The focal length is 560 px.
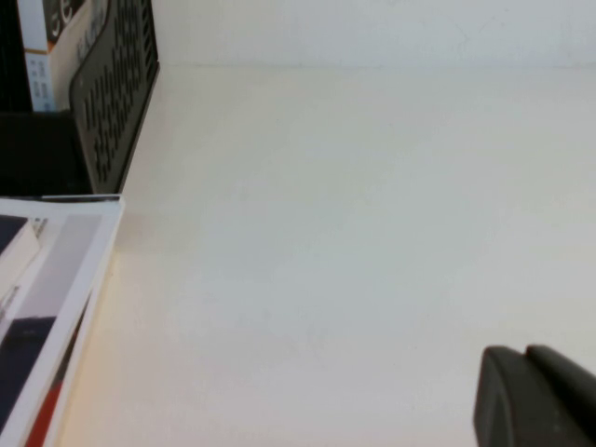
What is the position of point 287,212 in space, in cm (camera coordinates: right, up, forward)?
(-0.4, 1.8, 39.0)

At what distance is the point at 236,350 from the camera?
0.298m

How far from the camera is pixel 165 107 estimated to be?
0.502m

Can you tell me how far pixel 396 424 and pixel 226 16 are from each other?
42.3 centimetres

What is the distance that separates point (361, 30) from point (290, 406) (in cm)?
41.1

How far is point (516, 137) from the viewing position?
18.80 inches

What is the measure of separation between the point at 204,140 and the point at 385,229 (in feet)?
0.577

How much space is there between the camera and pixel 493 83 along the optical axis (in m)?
0.557

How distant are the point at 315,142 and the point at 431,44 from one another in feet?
0.658

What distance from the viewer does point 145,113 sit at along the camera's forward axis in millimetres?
492

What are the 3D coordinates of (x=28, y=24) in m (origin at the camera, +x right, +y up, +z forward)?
(-0.135, 0.109, 0.288)

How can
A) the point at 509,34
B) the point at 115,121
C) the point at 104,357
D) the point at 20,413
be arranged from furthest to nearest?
the point at 509,34, the point at 115,121, the point at 104,357, the point at 20,413

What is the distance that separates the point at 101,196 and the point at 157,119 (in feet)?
0.594

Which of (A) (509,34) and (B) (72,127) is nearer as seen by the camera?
(B) (72,127)

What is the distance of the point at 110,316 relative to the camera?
31.4cm

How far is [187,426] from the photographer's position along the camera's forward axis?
264 millimetres

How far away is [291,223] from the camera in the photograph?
1.252 ft

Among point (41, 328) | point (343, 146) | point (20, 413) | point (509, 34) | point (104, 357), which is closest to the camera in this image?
point (20, 413)

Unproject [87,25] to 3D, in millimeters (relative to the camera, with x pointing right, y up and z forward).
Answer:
(-125, 130, 344)

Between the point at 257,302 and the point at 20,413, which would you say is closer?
the point at 20,413

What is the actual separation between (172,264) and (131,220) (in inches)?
2.20

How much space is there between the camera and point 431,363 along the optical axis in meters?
0.295

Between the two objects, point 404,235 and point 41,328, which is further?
point 404,235
